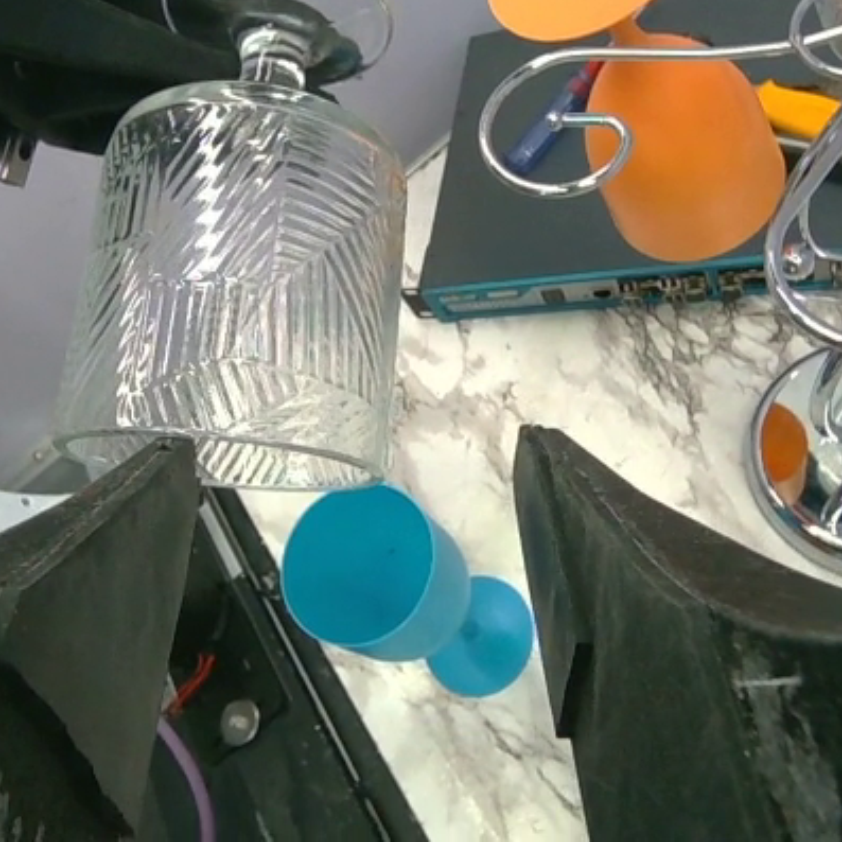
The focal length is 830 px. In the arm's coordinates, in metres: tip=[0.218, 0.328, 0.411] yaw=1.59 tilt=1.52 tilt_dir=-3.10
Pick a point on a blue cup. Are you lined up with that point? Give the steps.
Blue cup: pixel (378, 586)
Where the gripper would land if lowered vertically: (363, 451)
Gap right in the image ≈ -0.132 m
Gap up in the image ≈ 0.096 m, ignoring height (the point only appears below the landing spot because of the viewpoint)
Image right, in the arm's axes = (cos(yaw), sin(yaw)) = (cos(1.59), sin(1.59)) = (-0.019, 1.000)
Image up, in the arm's axes = (-sin(yaw), cos(yaw)) = (-1.000, -0.019)
Move = gap right * image right + gap up * image up = -0.132 * (-0.019, 1.000) + 0.096 * (-1.000, -0.019) = (-0.093, -0.134) m
Target = tip + move = (0.218, 0.328) + (-0.093, -0.134) = (0.125, 0.194) m
Length of the move = sqrt((-0.093)^2 + (-0.134)^2) = 0.163 m
Lined up (within 0.02 m)? 0.163 >= 0.02, so no
